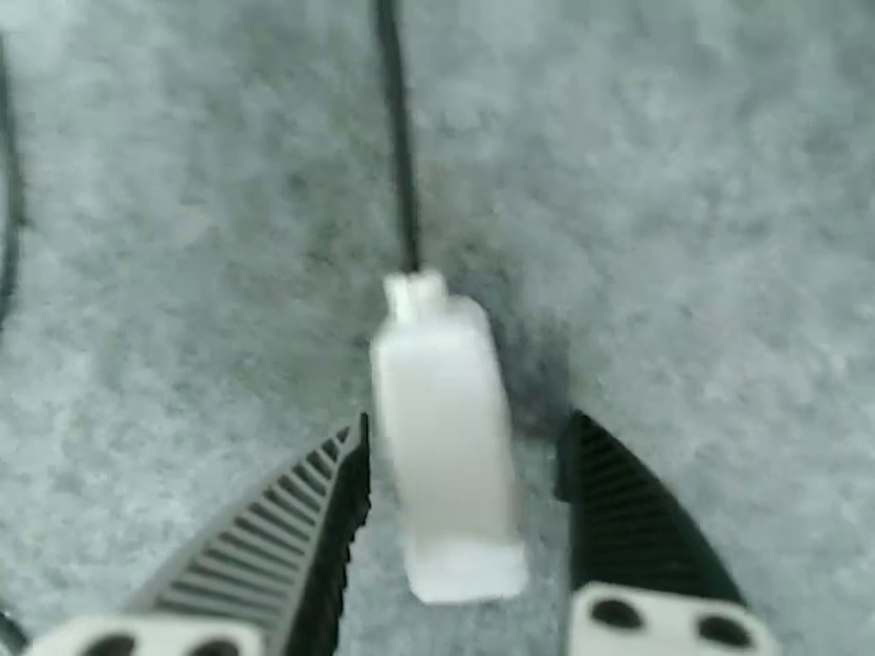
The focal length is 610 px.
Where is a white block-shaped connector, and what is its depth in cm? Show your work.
Position in the image: (439, 390)
Edge pixels: (426, 273), (465, 601)
Apparent span = √((465 − 426)² + (601 − 273)²) = 330 px
Physical span ≈ 7.1 cm
Depth = focal length × physical span / apparent span = 610 × 7.1 / 330 = 13.1 cm
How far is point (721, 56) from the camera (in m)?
0.11
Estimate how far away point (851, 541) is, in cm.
12.8
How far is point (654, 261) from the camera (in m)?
0.12
